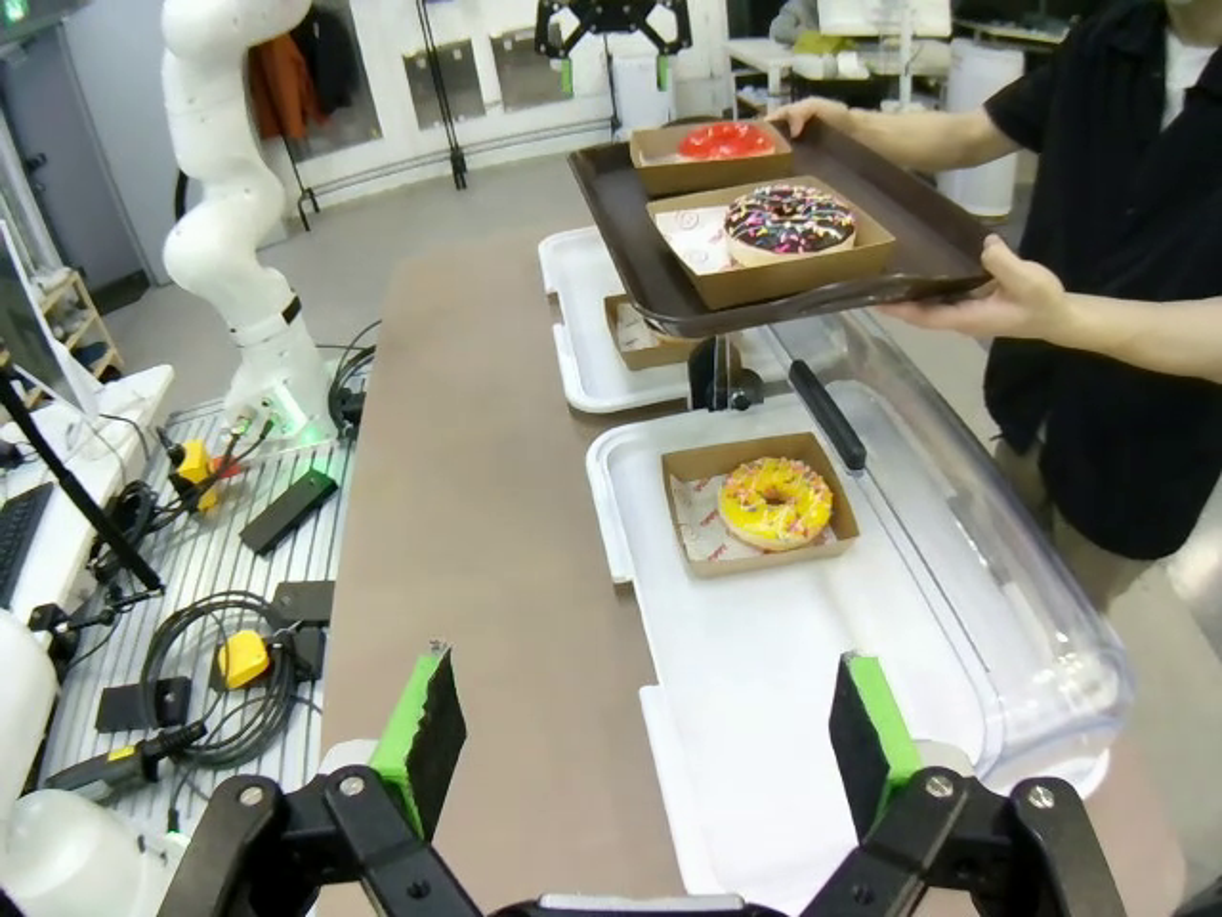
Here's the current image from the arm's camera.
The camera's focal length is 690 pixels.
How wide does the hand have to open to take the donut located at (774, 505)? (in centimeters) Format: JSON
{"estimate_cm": 9.4}

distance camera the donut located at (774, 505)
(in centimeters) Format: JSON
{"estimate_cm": 56.6}

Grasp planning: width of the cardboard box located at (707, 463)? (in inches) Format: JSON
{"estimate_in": 5.9}

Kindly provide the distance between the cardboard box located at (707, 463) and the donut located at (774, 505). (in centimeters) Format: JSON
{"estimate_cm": 8.3}

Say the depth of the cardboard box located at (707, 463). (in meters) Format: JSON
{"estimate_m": 0.622}

